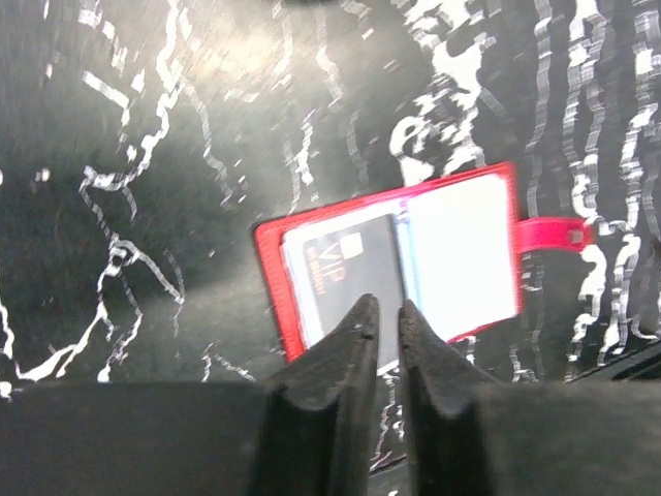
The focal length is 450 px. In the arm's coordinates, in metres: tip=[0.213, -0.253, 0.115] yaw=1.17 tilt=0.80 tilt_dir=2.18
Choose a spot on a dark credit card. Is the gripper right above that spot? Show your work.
Dark credit card: at (351, 257)
Where the gripper would land: (310, 256)
Gap right in the image ≈ 0.021 m
Gap up in the image ≈ -0.003 m
Image right, in the arm's axes = (cos(yaw), sin(yaw)) = (cos(1.17), sin(1.17)) = (0.390, 0.921)
Image up, in the arm's axes = (-sin(yaw), cos(yaw)) = (-0.921, 0.390)
Move = gap right * image right + gap up * image up = 0.021 * (0.390, 0.921) + (-0.003) * (-0.921, 0.390) = (0.011, 0.018) m
Target = tip + move = (0.213, -0.253) + (0.011, 0.018) = (0.224, -0.235) m
Distance to move = sqrt(0.011^2 + 0.018^2) = 0.021 m
Lined up (within 0.02 m)? 0.021 >= 0.02, so no
